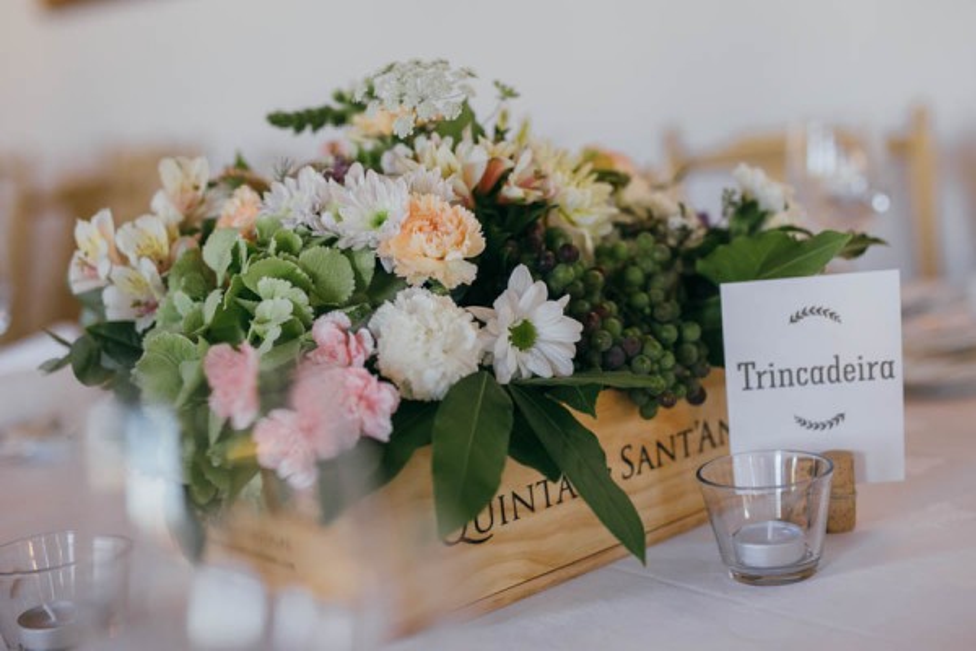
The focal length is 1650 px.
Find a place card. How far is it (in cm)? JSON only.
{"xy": [817, 368], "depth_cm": 91.1}
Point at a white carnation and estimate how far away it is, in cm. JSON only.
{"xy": [425, 344], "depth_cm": 80.6}
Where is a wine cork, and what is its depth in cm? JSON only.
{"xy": [841, 493], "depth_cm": 90.3}
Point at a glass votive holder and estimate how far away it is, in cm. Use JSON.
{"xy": [768, 513], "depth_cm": 83.9}
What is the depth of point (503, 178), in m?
0.91
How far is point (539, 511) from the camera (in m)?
0.87
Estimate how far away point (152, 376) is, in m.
0.83
